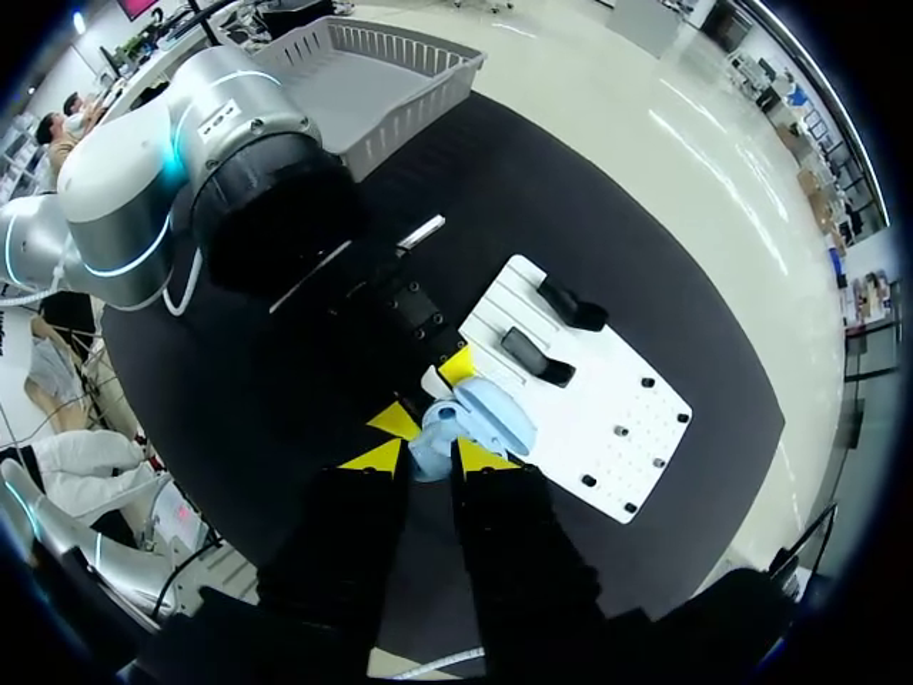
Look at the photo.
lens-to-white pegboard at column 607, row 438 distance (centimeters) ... 25.9
